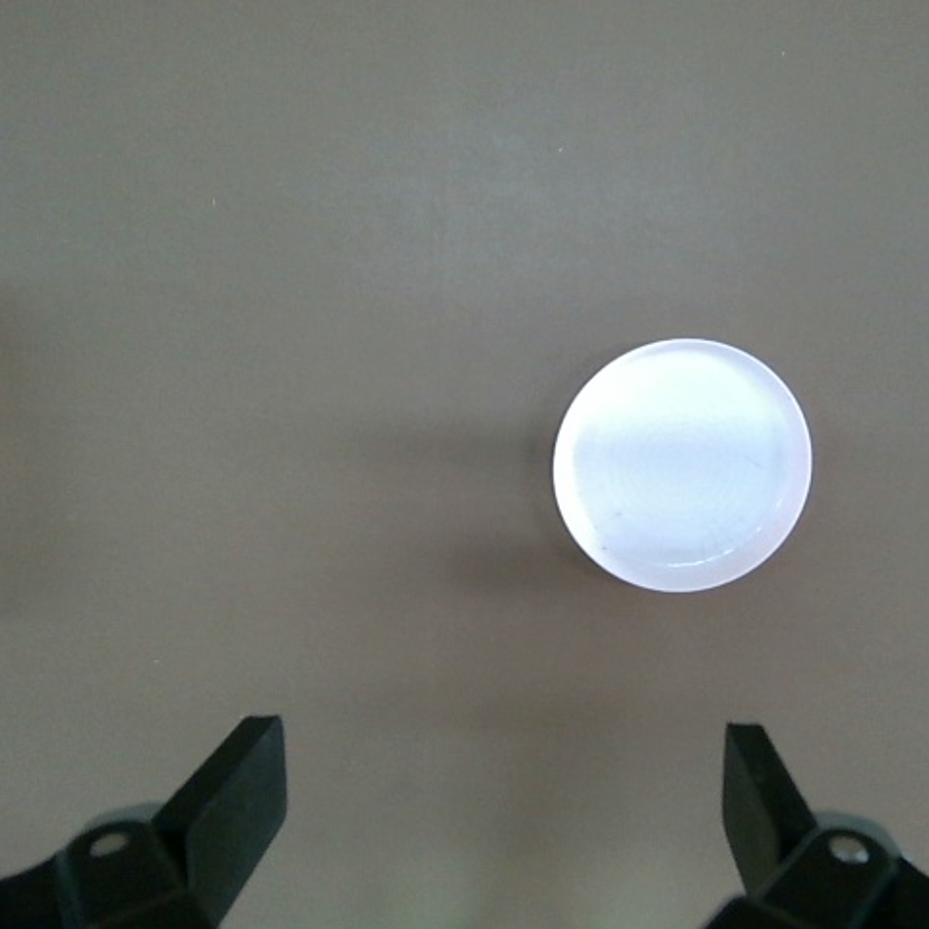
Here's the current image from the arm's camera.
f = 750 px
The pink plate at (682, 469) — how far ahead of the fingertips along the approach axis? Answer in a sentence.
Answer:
In the pointing direction, the distance still to close between the jaws and the pink plate at (682, 469) is 386 millimetres.
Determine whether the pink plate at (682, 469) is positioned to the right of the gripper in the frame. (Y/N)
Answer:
Y
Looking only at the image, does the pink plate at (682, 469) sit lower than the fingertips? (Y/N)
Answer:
N.
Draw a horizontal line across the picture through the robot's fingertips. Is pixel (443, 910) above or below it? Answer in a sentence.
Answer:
In the picture, pixel (443, 910) is below the robot's fingertips.
